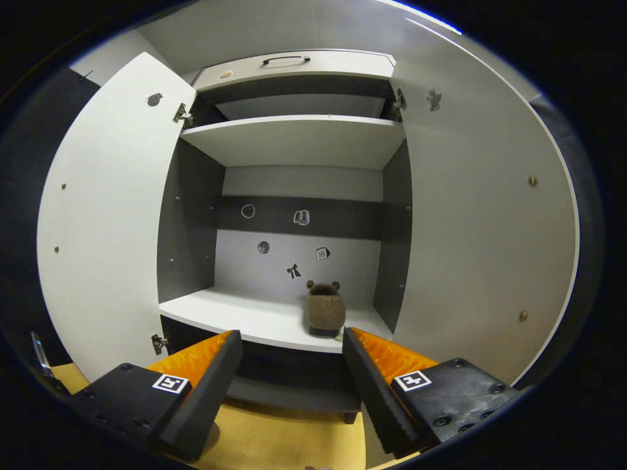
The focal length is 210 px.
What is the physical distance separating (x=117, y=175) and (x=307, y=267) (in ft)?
1.725

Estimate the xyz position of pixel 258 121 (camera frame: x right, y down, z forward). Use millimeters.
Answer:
(-103, -266, 357)

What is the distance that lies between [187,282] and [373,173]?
0.631 metres

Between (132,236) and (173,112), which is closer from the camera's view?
(132,236)

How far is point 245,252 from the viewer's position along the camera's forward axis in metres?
0.601

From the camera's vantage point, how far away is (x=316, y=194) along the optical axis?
23.49 inches

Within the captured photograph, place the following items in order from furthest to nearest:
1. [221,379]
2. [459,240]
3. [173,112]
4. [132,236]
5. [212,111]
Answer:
[212,111] > [173,112] > [132,236] > [459,240] > [221,379]

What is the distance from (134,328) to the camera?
0.240 meters

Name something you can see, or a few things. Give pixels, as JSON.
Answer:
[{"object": "handle", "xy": [287, 59]}]

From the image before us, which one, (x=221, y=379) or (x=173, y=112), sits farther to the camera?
(x=173, y=112)

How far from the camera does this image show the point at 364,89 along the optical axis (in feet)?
1.260

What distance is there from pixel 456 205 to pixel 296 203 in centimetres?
46.9

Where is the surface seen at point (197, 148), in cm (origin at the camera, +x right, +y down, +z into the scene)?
(-30.0, -26.7, 44.9)

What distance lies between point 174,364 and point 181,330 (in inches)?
17.21

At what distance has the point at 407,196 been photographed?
15.13 inches

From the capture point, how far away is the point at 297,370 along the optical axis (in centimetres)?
43.7

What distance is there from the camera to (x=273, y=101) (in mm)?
461

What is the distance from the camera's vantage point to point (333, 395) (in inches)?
13.06
